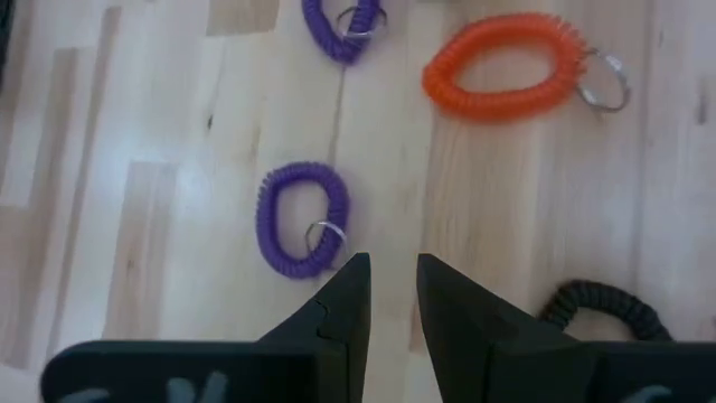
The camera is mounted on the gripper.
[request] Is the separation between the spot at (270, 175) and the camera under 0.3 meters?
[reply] Yep
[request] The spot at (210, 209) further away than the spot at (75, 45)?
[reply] Nope
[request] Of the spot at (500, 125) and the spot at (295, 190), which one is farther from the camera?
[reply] spot at (295, 190)
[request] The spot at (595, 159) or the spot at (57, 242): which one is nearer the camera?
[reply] spot at (595, 159)
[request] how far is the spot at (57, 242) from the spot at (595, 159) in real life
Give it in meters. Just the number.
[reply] 0.298
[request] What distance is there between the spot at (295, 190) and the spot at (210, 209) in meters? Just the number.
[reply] 0.052
